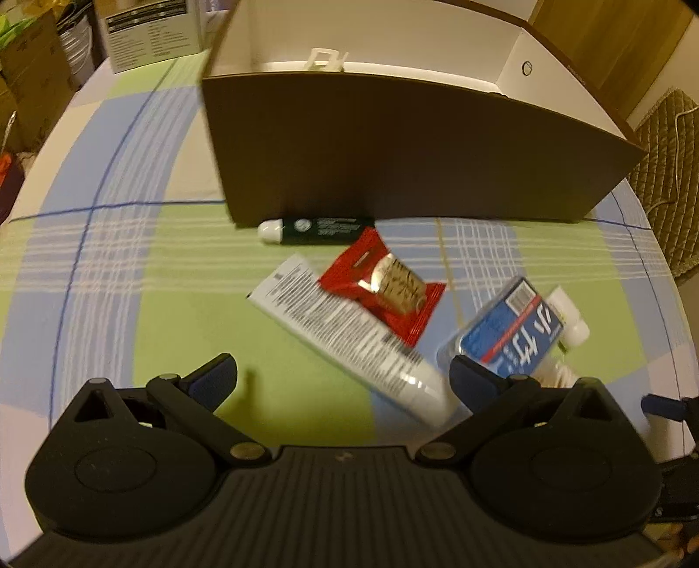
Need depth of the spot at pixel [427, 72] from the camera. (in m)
0.350 m

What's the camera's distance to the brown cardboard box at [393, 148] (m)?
0.172 m

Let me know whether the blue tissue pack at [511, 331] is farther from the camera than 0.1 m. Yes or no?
Yes

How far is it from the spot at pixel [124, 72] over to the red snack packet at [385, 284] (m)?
0.441 m

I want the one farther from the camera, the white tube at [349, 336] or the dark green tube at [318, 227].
The dark green tube

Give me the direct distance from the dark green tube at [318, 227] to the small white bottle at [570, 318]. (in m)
0.197 m

